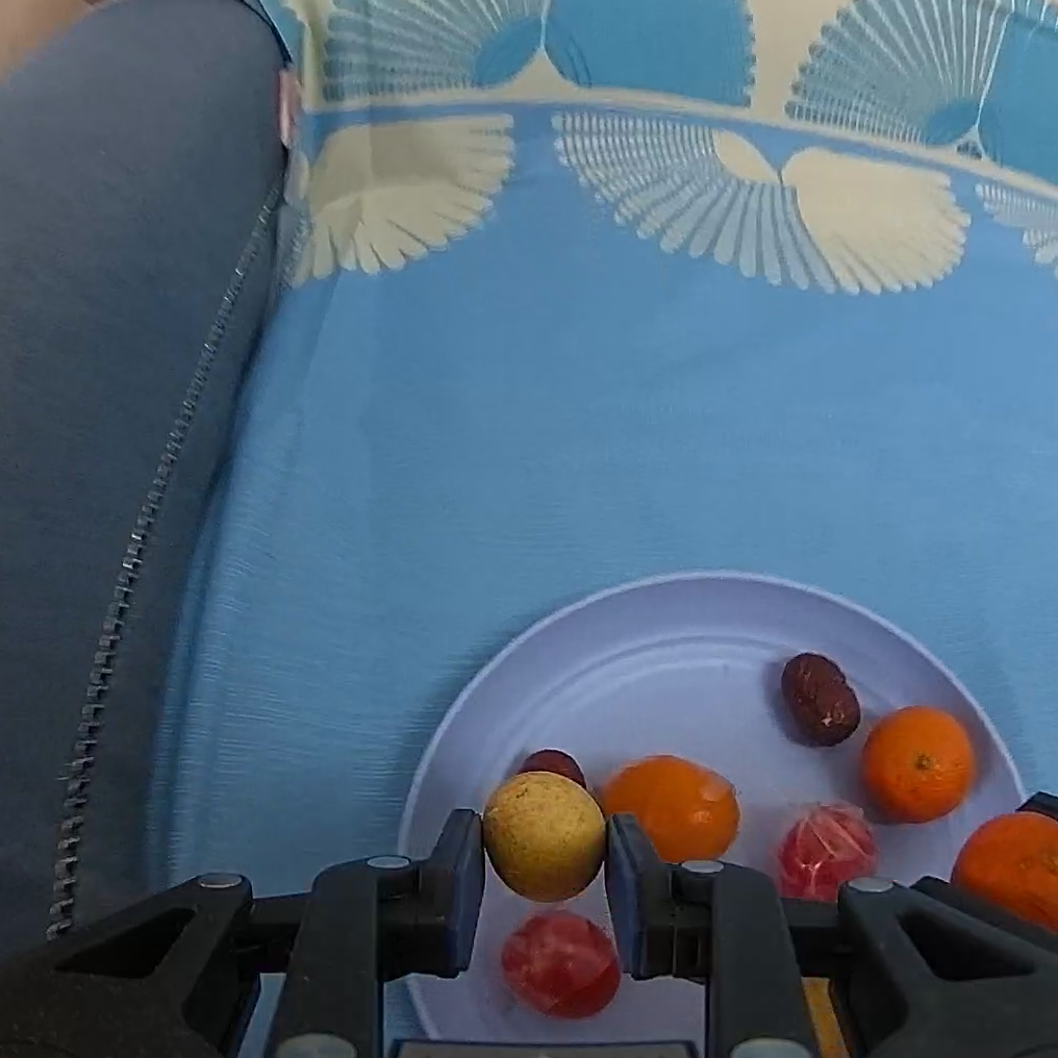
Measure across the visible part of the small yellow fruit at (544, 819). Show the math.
Physical span ≈ 2.6 cm
Edge pixels: (544, 772), (544, 903)
Span in pixels = 903 - 772 = 131 px
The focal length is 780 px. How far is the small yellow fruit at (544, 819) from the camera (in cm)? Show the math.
Depth = focal length × physical span / span in pixels = 780 × 2.6 / 131 = 15.5 cm
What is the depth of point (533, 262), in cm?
38.0
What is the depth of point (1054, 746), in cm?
25.1
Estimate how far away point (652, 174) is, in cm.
41.4
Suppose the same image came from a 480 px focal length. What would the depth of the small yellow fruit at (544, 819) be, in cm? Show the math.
Depth = focal length × physical span / span in pixels = 480 × 2.6 / 131 = 9.5 cm
